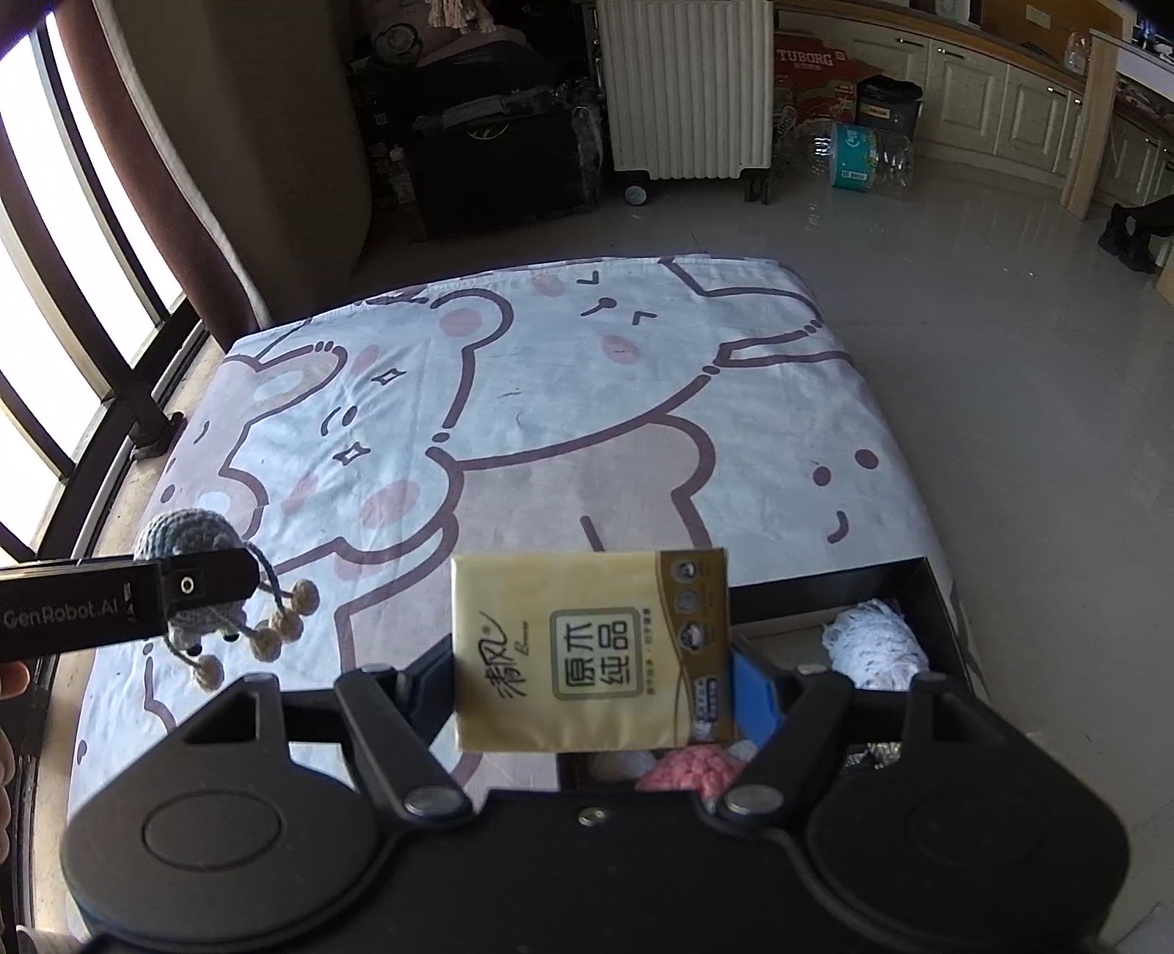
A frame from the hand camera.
Question: Cropping steadily from the left border, which object starts losing pixels first: the crocheted doll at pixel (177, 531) or the yellow tissue pack?
Answer: the crocheted doll

Question: From the viewpoint of someone looking back toward the camera, is the crocheted doll left of the yellow tissue pack?
Answer: no

